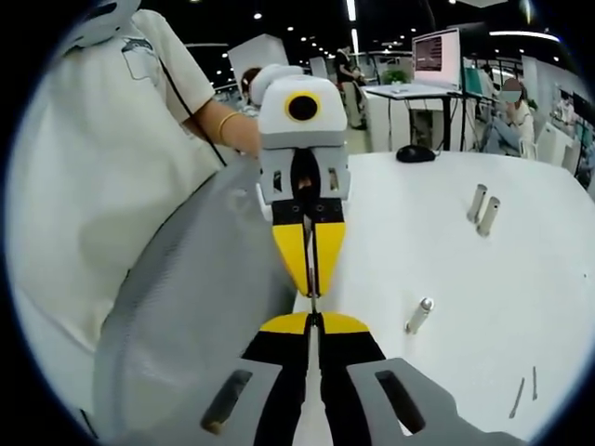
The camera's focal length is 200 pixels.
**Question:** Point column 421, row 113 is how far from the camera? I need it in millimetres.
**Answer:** 1794 millimetres

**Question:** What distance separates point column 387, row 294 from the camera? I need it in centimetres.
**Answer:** 21.4 centimetres

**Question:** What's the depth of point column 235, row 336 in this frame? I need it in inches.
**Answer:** 8.3 inches

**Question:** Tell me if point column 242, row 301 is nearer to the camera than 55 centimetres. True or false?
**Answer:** true

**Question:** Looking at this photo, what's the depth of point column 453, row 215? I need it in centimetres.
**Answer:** 27.3 centimetres

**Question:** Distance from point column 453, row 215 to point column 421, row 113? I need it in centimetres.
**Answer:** 230.6 centimetres

